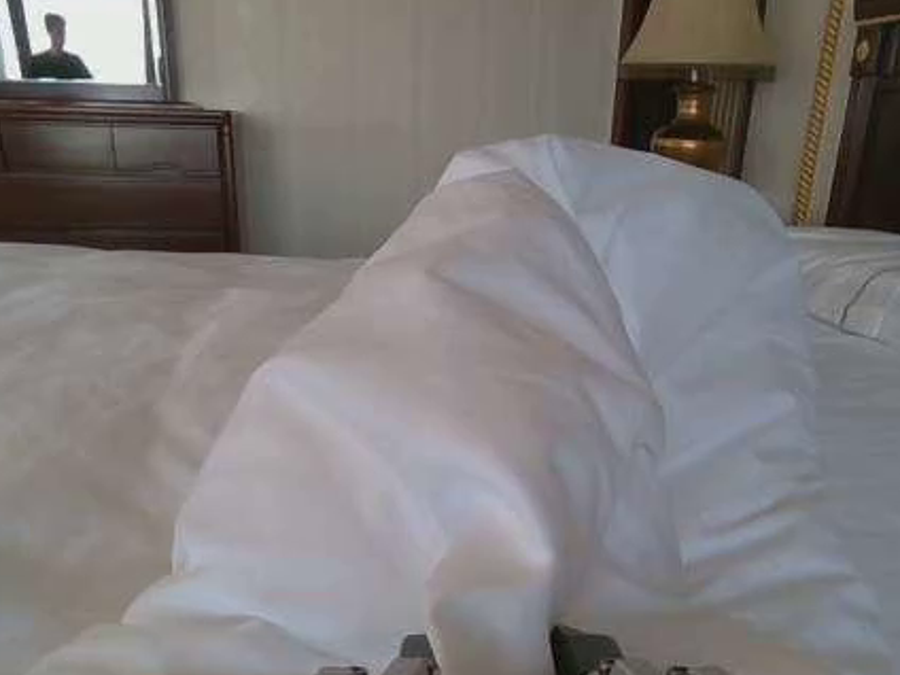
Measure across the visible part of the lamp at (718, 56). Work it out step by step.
Physical size ≈ 34.1 cm
Edges: (643, 26), (761, 74)
Apparent size = √((761 − 643)² + (74 − 26)²) = 127 px
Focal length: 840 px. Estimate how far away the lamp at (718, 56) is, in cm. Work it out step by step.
Depth = focal length × physical size ÷ apparent size = 840 × 34.1 ÷ 127 = 225.5 cm
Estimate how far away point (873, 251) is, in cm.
148.2
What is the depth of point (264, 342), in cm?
91.8
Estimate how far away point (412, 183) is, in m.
3.49
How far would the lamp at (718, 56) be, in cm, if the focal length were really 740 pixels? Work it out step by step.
Depth = focal length × physical size ÷ apparent size = 740 × 34.1 ÷ 127 = 198.7 cm
